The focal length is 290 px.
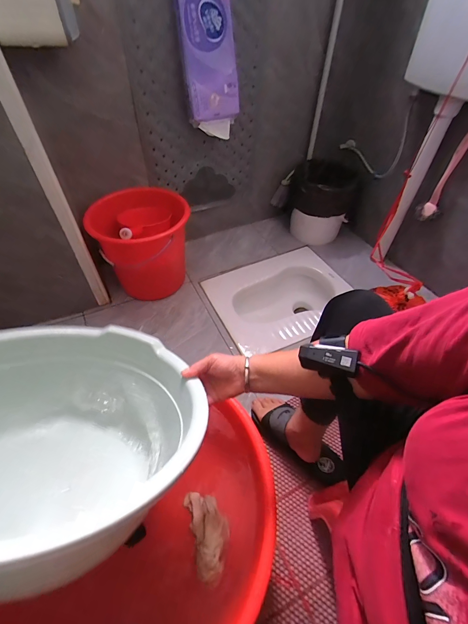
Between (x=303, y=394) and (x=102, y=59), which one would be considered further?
(x=102, y=59)

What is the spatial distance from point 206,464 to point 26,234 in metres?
0.78

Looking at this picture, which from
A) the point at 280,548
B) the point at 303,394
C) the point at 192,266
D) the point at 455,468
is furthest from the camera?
the point at 192,266

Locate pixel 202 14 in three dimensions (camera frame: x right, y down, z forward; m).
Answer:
(-0.085, -0.810, 0.796)

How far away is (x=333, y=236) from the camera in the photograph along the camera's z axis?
1242mm

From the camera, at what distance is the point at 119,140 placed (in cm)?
96.4

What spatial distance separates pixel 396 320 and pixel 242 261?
924 mm

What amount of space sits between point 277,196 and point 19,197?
0.91 meters

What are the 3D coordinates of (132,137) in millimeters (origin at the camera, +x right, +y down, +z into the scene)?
(-336, -576, 966)

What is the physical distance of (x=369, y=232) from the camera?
133.5cm

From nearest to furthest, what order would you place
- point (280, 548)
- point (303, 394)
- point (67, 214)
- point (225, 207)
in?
point (303, 394) → point (280, 548) → point (67, 214) → point (225, 207)

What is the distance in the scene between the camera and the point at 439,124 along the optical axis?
0.83 metres

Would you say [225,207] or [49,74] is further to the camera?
[225,207]

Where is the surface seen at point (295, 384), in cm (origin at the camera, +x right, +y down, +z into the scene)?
(9.0, 10.6, 43.1)

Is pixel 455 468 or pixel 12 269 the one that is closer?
pixel 455 468

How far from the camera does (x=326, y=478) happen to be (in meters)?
0.69

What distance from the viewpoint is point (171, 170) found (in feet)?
3.51

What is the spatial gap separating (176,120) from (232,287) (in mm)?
590

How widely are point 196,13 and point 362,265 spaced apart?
0.95 meters

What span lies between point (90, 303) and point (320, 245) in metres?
0.97

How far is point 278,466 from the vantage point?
710mm

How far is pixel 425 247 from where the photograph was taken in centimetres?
107.6

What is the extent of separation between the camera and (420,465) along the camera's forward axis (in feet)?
0.72
